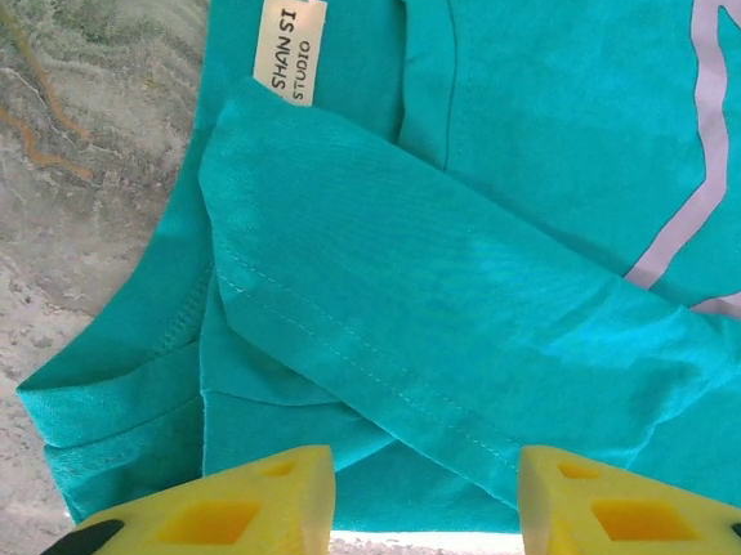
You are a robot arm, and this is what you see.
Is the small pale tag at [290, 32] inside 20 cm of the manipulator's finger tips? Yes
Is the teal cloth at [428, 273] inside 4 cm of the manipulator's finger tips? No
